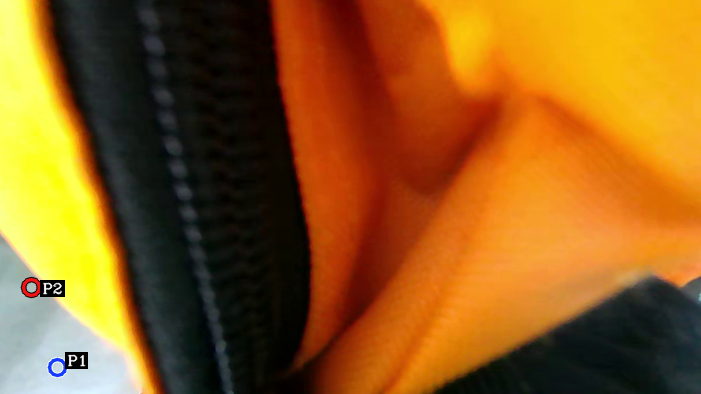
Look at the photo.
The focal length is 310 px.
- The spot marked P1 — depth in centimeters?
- 42.9 centimeters
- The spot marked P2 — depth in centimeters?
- 40.6 centimeters
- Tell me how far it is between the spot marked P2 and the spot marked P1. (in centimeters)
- 12.5 centimeters
